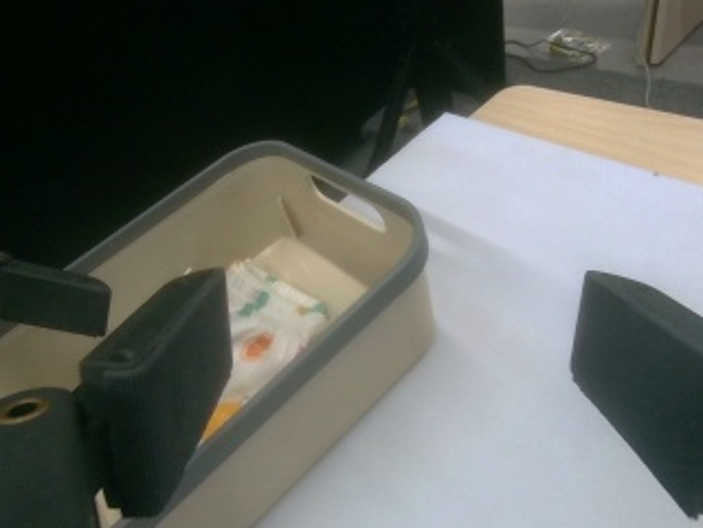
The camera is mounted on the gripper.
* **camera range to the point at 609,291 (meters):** 0.085
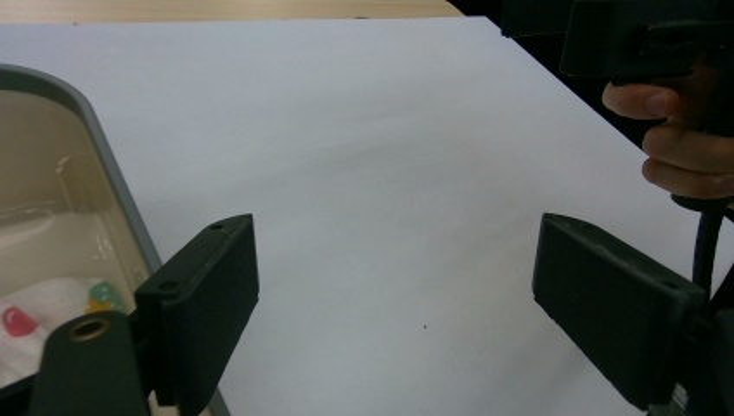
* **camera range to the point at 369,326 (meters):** 0.247
